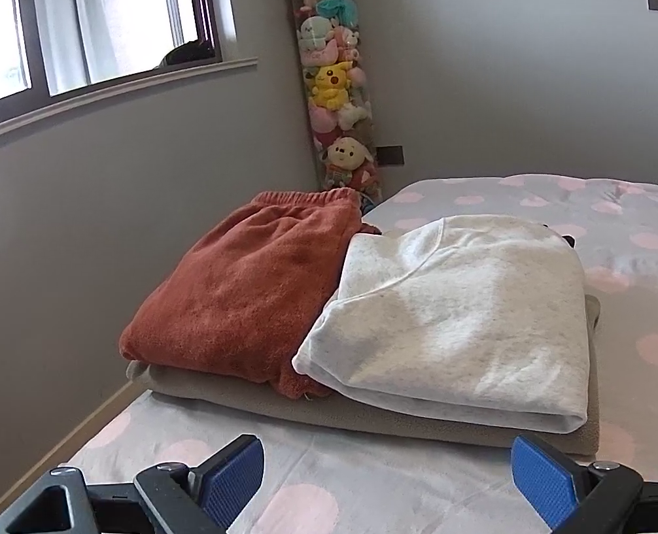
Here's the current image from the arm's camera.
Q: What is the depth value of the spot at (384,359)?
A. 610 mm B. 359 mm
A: B. 359 mm
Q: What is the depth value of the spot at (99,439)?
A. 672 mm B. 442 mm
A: B. 442 mm
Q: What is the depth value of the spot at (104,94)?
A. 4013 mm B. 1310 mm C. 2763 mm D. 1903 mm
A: B. 1310 mm
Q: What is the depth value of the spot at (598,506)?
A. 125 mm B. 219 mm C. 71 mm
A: C. 71 mm
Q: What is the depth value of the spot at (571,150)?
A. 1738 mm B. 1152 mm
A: A. 1738 mm
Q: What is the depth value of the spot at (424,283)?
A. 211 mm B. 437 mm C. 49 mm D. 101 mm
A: B. 437 mm
